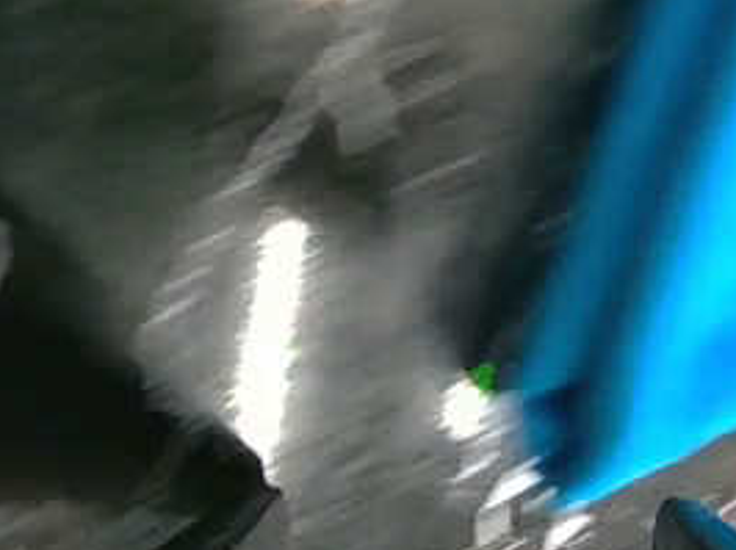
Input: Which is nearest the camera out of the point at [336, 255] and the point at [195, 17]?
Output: the point at [195, 17]
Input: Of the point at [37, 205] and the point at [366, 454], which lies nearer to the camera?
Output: the point at [37, 205]
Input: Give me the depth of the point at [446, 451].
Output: 168 mm
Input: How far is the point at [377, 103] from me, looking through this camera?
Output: 115 mm
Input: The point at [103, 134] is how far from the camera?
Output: 101 mm
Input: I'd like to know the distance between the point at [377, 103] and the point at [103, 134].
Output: 29 mm
